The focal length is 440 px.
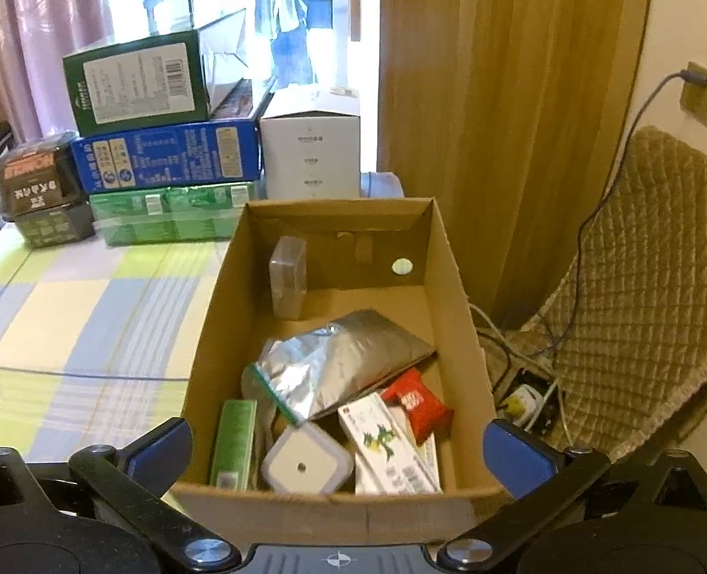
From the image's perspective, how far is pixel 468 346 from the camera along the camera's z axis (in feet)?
1.109

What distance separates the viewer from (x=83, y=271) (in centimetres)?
58.1

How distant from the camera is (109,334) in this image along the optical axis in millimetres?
491

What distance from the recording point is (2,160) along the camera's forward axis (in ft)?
1.724

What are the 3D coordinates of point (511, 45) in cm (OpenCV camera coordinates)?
(26.1, -40.1, 62.7)

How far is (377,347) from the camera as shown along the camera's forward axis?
16.23 inches

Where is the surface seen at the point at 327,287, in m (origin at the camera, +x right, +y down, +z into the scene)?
(-0.031, 0.000, 0.544)

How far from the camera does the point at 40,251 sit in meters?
0.619

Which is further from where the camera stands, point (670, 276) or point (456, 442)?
point (670, 276)

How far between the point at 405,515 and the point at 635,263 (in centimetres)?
62.2

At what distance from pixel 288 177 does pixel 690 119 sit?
2.129ft

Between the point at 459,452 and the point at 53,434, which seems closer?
the point at 459,452

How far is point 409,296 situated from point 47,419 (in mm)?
449

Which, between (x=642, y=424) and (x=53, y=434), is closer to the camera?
(x=53, y=434)

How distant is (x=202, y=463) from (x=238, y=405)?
0.067 metres

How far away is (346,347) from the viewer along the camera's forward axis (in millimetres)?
397

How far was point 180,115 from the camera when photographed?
1.646 feet

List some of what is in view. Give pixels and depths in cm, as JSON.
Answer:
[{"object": "red packet", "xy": [417, 402], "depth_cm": 36.8}, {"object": "cardboard box", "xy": [205, 332], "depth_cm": 33.2}]
